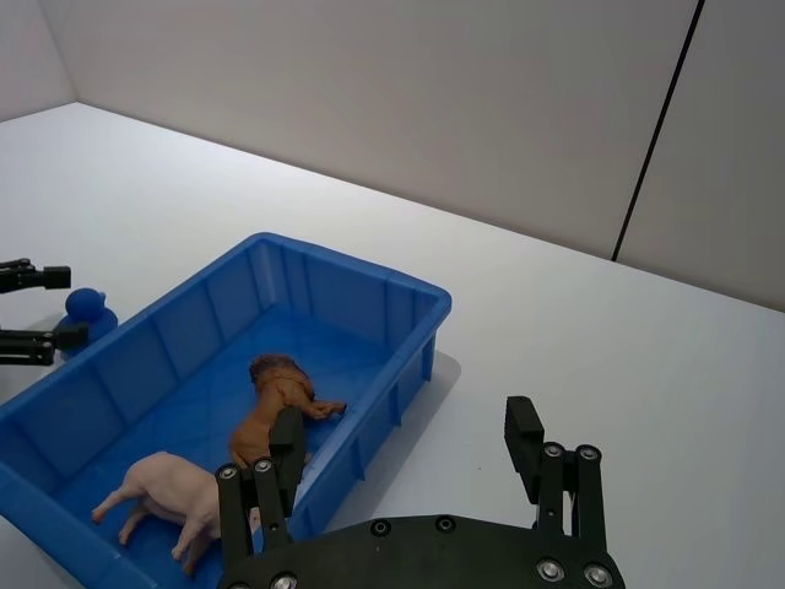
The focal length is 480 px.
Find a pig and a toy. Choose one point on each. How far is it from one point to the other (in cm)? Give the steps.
Pig: at (169, 487), depth ~ 25.9 cm
Toy: at (282, 385), depth ~ 32.1 cm
Gap in the image plane ~ 6.5 cm
Depth gap = 32.1 - 25.9 = 6.2 cm
Total distance = sqrt(gap in the image plane**2 + depth gap**2) = sqrt(6.5**2 + 6.2**2) = 9.0 cm
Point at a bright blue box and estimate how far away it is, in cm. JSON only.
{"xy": [164, 383], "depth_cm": 34.9}
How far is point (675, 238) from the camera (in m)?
0.45
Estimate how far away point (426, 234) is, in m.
0.53
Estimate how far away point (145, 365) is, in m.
0.33
